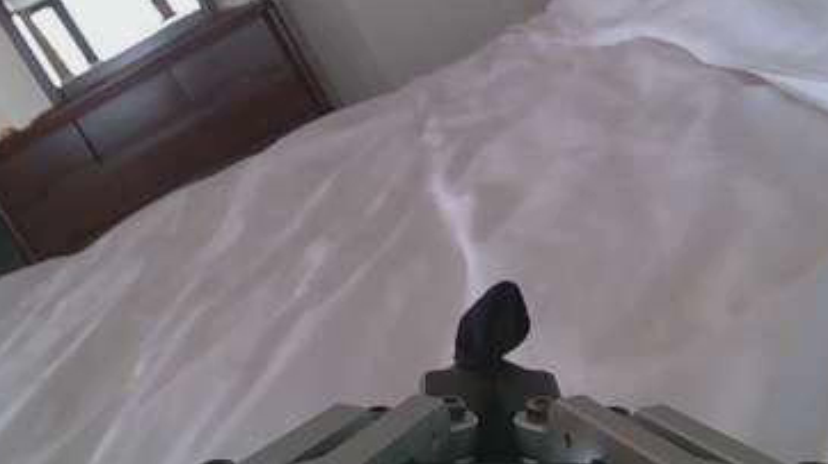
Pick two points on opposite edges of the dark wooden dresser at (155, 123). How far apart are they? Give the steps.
Real size ~ 109.0 cm
Endpoints: (1, 212), (295, 44)
Size in pixels = sqrt((295 - 1)**2 + (212 - 44)**2) = 339 px
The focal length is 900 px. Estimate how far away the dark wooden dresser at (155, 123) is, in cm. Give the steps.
Depth = focal length * real size / size in pixels = 900 * 109.0 / 339 = 289.4 cm
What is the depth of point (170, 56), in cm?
282.9
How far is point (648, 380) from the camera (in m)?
0.347
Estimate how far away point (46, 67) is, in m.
3.160
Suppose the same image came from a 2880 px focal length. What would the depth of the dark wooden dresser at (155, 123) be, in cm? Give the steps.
Depth = focal length * real size / size in pixels = 2880 * 109.0 / 339 = 926.0 cm
